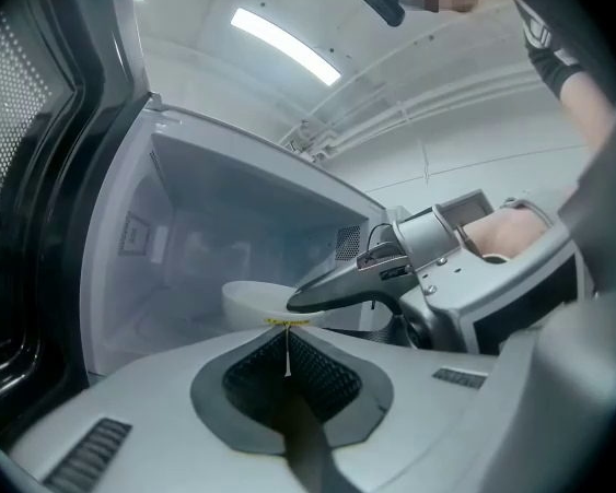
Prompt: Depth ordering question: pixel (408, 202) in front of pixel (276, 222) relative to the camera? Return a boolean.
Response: False

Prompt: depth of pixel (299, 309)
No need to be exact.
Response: 5 inches.

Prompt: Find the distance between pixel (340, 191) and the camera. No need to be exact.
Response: 8 inches.

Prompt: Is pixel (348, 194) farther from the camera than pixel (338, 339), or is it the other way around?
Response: Pixel (348, 194).

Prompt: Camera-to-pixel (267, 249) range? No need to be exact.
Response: 17 inches.

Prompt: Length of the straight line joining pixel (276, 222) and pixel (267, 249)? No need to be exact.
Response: 4 inches.

